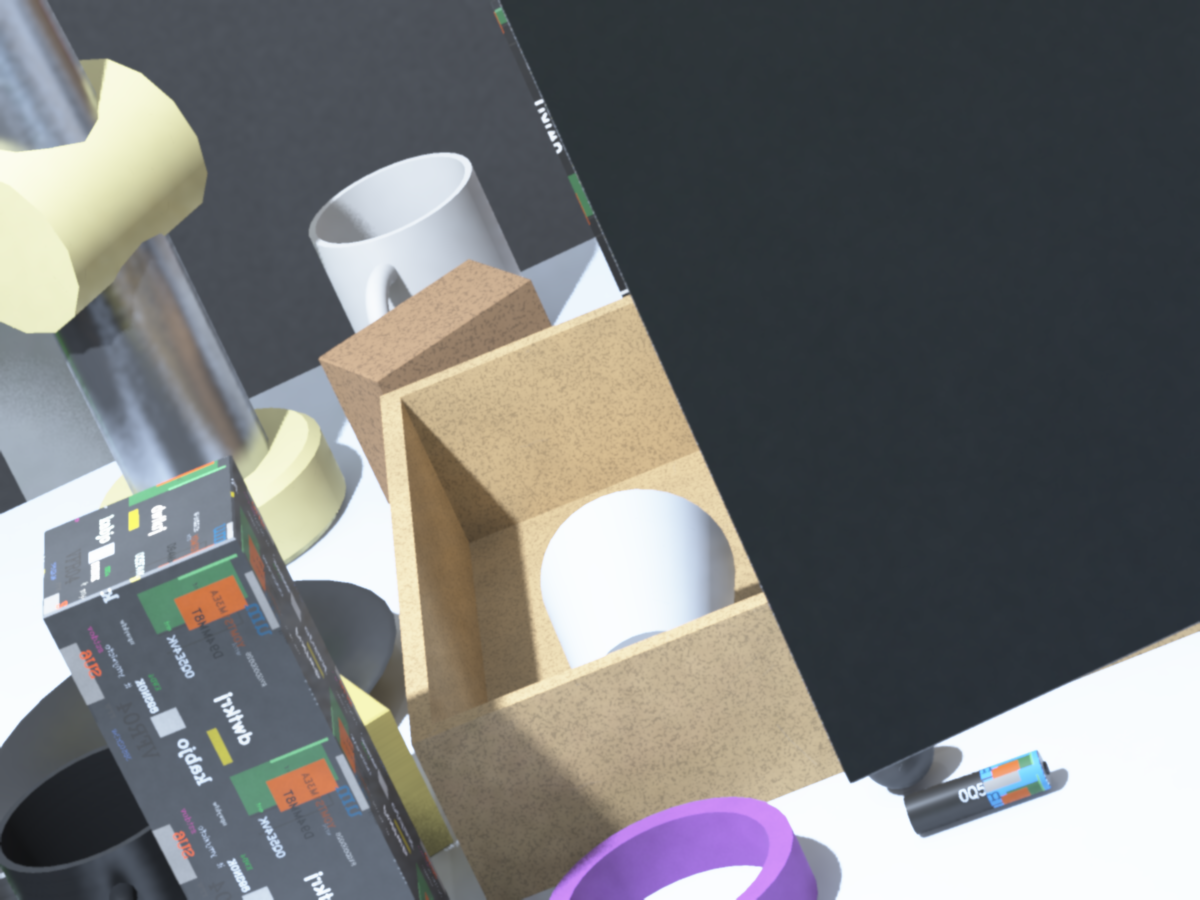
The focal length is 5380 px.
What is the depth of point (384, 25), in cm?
479.7
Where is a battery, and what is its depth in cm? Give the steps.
Position in the image: (977, 792)
Opposite edges: (907, 816), (1048, 767)
Size in pixels = sqrt((1048 - 907)**2 + (816 - 767)**2) = 149 px
Physical size ~ 5.2 cm
Distance = focal length * physical size / size in pixels = 5380 * 5.2 / 149 = 187.8 cm
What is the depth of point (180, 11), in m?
5.044
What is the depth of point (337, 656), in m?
2.151
